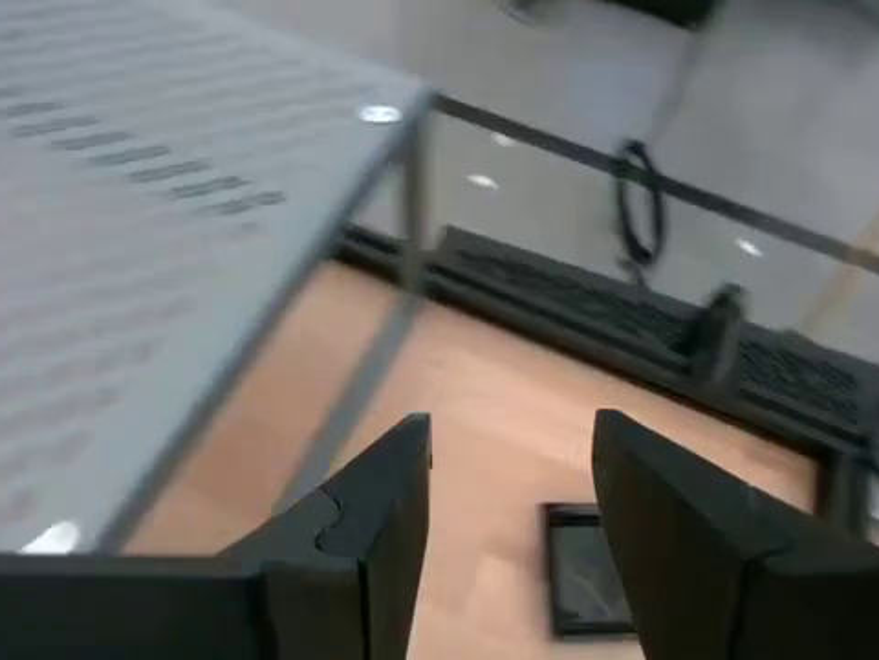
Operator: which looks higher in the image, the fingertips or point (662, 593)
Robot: the fingertips
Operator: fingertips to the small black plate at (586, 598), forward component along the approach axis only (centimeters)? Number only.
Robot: 12.7
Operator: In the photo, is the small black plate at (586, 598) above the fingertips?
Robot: no
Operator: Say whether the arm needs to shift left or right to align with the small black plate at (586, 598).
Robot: right
